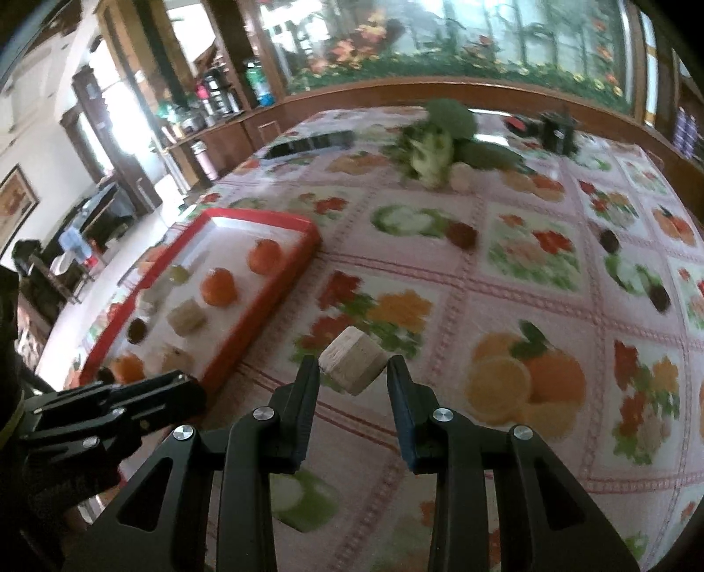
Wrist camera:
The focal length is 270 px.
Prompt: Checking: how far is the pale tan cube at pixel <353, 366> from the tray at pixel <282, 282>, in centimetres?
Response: 12.5

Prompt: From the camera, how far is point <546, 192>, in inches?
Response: 9.3

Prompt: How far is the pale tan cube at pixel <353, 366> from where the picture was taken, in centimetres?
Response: 10.8

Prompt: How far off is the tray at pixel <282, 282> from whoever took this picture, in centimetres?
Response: 21.4

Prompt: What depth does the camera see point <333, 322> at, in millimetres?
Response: 200

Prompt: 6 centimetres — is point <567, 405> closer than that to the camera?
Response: No.

